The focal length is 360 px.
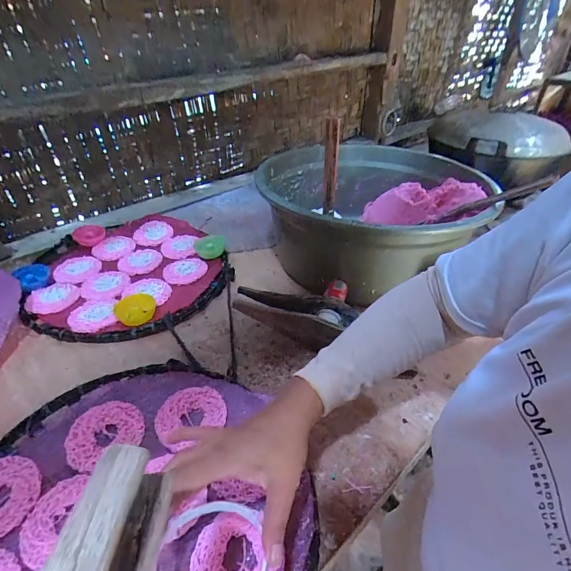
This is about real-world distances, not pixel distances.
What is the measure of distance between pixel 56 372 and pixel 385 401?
0.448m

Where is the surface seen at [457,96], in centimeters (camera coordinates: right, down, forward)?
(93.9, -103.4, 197.2)

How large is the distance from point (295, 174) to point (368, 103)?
871 mm

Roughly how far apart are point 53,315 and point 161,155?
54.0cm

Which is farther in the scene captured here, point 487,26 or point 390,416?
point 487,26

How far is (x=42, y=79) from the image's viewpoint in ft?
2.487

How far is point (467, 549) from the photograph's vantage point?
0.232 meters

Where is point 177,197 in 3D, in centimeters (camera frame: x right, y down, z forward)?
(-30.2, -24.6, 100.4)

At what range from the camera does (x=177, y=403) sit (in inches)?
17.44

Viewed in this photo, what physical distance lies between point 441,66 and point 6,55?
5.862 feet

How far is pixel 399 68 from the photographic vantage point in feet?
4.733

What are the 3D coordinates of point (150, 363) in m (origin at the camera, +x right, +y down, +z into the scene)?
(-0.188, 0.108, 0.502)

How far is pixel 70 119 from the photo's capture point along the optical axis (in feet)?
2.628

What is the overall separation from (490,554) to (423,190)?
628mm

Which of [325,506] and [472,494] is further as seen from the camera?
[325,506]

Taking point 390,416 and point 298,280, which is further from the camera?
point 298,280

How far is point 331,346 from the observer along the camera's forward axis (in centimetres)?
36.9

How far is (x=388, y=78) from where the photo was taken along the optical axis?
53.30 inches

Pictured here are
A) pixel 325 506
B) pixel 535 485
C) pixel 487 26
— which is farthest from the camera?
pixel 487 26

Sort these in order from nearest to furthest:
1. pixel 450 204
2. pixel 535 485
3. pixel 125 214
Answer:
pixel 535 485, pixel 450 204, pixel 125 214

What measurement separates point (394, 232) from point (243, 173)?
30.30 inches

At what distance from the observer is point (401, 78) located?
4.882 ft

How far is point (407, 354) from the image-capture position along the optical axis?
0.363 m
